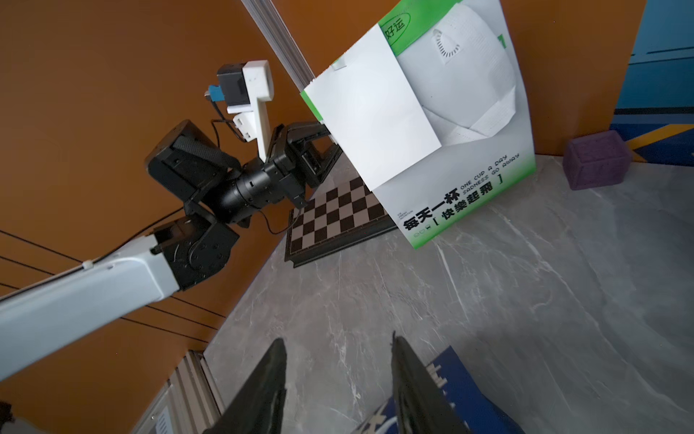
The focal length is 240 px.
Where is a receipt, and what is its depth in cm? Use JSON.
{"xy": [371, 112], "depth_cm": 25.4}
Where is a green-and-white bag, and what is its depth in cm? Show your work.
Location: (469, 180)
Edge pixels: (379, 21), (504, 190)
Size in the image = √((504 - 379)² + (190 - 21)²) = 210 px
True size ≈ 24.0 cm
Depth = focal length × true size / size in the image = 240 × 24.0 / 210 = 27.4 cm
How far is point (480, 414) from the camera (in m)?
0.182
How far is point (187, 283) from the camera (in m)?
0.274
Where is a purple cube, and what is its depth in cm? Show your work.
Location: (598, 160)
Edge pixels: (591, 134), (603, 186)
Size in the image = √((603 - 591)² + (186 - 134)²) = 53 px
True size ≈ 7.6 cm
Depth = focal length × true size / size in the image = 240 × 7.6 / 53 = 34.4 cm
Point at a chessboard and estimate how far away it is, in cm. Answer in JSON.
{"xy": [338, 215], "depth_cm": 58.3}
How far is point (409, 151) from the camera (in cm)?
26.5
